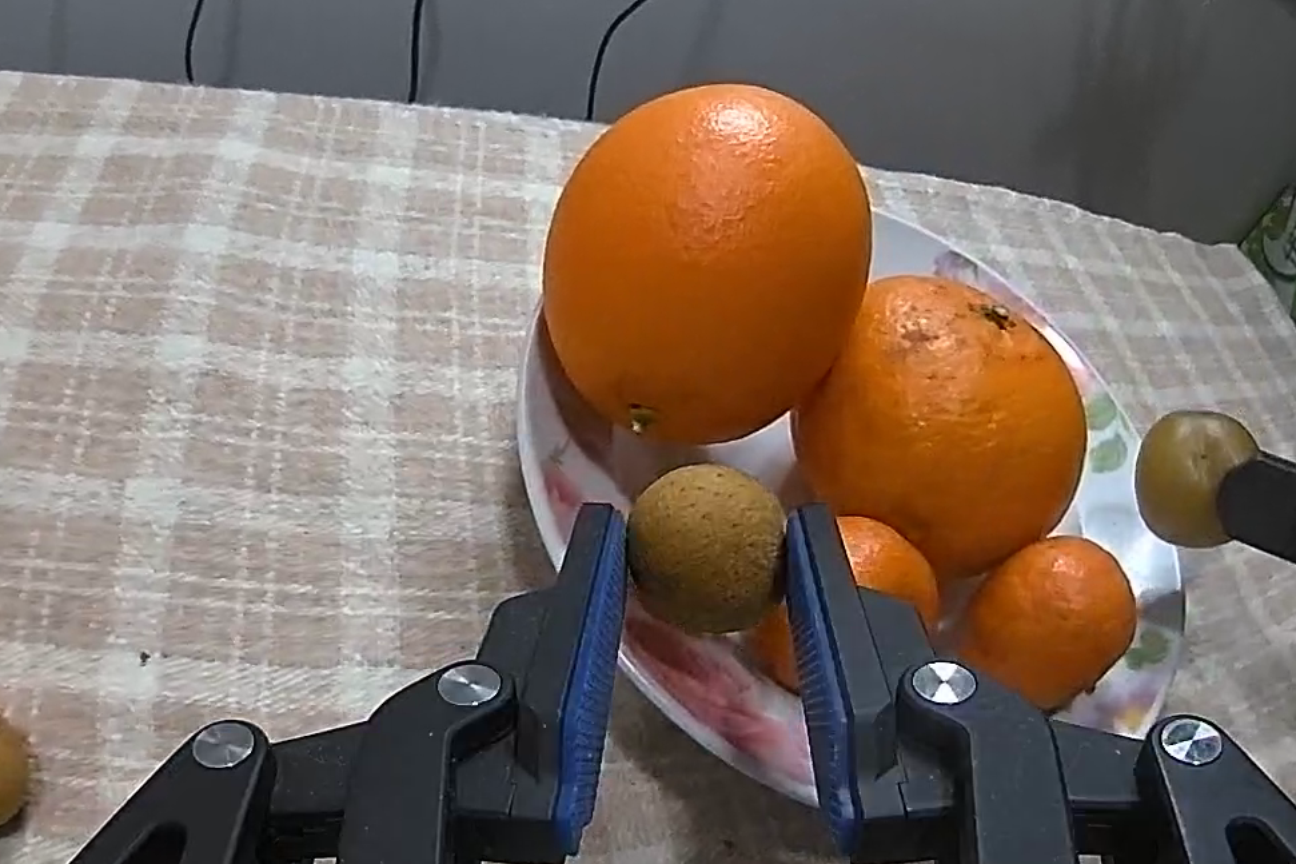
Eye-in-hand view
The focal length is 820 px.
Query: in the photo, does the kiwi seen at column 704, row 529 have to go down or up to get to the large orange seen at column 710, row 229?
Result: Up
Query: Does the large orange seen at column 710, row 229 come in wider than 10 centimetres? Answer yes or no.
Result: No
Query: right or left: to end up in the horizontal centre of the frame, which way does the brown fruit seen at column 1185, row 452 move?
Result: Left
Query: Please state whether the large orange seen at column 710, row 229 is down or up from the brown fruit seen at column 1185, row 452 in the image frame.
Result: Up
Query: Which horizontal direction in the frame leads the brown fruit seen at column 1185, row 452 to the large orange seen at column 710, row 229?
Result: Left
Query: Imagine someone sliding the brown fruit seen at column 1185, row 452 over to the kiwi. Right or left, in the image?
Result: Left
